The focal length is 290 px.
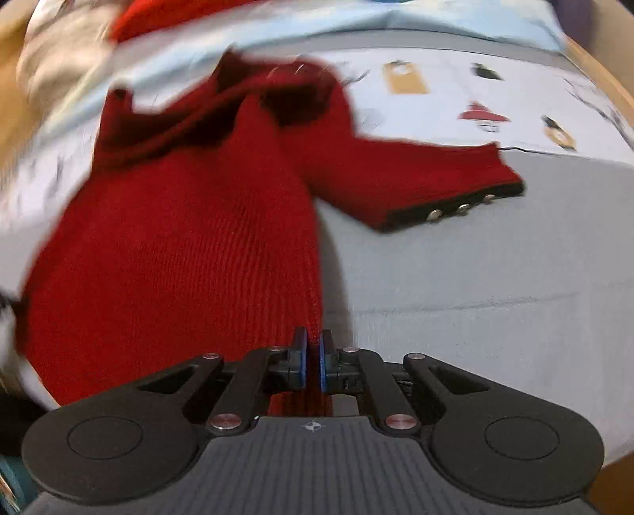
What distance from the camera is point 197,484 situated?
0.037m

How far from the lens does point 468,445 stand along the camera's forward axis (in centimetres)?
4.5

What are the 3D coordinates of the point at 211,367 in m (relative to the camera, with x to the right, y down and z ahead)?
(-0.031, 0.030, 0.081)

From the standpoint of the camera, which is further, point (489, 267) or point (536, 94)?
point (536, 94)

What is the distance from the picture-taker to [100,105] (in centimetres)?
62.4

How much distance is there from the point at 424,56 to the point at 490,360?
21.00 inches

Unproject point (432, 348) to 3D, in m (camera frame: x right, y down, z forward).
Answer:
(0.091, 0.064, 0.209)

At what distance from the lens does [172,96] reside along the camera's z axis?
513mm

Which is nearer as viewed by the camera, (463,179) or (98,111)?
(463,179)

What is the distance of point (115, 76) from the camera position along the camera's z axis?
642mm

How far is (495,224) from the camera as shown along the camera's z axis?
252 millimetres

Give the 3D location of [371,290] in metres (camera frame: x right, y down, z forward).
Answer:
(0.048, 0.021, 0.244)

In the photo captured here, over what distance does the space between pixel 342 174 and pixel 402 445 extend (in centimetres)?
24.4

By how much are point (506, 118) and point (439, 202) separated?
23.7cm

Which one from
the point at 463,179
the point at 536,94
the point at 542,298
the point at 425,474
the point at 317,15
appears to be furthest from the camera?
the point at 317,15

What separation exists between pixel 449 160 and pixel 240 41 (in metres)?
0.639

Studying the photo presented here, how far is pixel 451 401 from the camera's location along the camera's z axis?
6.0 centimetres

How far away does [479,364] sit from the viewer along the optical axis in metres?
0.196

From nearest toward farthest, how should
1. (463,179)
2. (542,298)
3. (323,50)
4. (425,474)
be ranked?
1. (425,474)
2. (542,298)
3. (463,179)
4. (323,50)

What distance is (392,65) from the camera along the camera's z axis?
0.421 meters

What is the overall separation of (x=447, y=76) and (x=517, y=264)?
35.8 cm

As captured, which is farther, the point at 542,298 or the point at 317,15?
the point at 317,15

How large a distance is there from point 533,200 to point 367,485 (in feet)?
1.111
